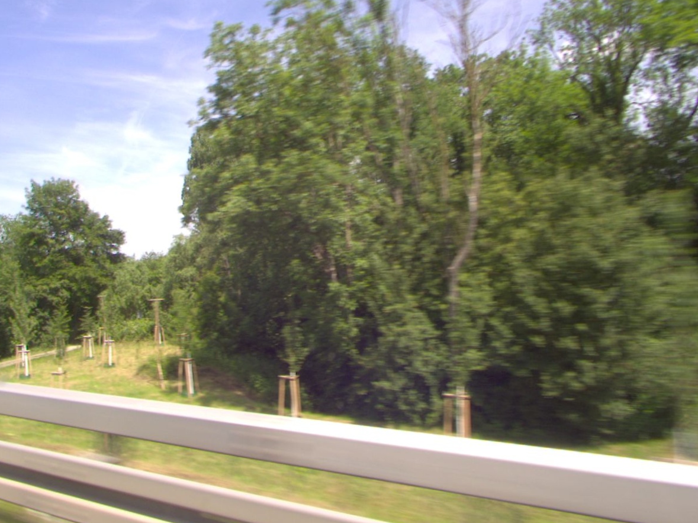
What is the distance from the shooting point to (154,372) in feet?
106

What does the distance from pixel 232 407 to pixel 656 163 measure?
78.6ft

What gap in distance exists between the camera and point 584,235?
61.9 ft

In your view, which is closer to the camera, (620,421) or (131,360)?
(620,421)

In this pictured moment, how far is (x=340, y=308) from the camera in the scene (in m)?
29.9

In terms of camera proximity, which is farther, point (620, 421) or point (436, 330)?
point (436, 330)

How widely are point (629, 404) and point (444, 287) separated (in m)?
7.61

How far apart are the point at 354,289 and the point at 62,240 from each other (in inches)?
1715

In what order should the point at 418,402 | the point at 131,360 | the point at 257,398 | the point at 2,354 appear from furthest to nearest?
the point at 2,354, the point at 131,360, the point at 257,398, the point at 418,402

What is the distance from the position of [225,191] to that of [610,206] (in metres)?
15.6

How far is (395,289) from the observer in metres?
21.5

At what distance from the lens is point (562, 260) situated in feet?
59.6

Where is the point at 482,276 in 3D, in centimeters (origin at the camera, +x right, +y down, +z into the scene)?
(478, 53, 2154)

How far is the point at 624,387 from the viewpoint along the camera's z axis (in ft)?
62.0

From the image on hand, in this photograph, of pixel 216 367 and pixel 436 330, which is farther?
pixel 216 367

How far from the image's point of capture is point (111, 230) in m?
63.6

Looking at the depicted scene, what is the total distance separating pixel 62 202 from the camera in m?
58.1

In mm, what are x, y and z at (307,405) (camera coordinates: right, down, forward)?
(-2423, 7989, 33044)

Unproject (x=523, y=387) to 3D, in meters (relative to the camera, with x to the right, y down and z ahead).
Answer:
(5.78, 4.07, 19.86)

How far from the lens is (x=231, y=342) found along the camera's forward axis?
115ft

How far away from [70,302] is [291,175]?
160 ft

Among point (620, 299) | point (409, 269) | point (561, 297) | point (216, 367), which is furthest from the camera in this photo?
point (216, 367)

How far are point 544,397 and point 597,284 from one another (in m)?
5.19
